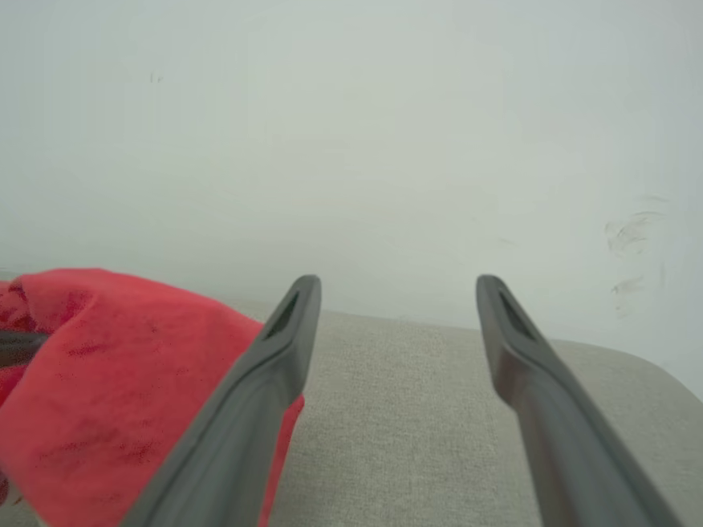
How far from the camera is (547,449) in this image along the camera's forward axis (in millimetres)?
62

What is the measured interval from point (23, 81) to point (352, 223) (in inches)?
21.55

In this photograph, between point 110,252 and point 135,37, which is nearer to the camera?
point 135,37

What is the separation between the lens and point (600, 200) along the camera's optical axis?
55.0cm

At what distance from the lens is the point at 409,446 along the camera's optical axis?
0.932ft

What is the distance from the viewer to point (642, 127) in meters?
0.508

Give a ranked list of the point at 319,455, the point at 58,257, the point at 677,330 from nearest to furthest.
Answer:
the point at 319,455 → the point at 677,330 → the point at 58,257

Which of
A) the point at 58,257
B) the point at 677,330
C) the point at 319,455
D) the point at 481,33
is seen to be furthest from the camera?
the point at 58,257

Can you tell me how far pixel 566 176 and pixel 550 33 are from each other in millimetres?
193

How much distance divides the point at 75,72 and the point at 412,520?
73.2cm

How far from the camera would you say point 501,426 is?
308 mm

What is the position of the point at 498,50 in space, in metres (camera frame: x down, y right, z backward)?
(-0.288, 0.198, -0.508)

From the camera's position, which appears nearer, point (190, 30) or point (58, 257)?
point (190, 30)

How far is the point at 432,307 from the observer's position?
649mm

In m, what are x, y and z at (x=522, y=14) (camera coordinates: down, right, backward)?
(-0.329, 0.223, -0.489)

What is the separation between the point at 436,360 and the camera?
393 mm

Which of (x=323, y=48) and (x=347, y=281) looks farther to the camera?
(x=347, y=281)

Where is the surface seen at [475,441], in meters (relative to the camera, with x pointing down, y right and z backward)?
(0.137, 0.095, -0.292)

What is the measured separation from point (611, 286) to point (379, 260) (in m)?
0.379

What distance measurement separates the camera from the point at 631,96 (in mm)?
497

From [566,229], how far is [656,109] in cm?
20.2

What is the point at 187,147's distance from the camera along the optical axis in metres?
0.622

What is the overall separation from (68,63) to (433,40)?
1.760ft
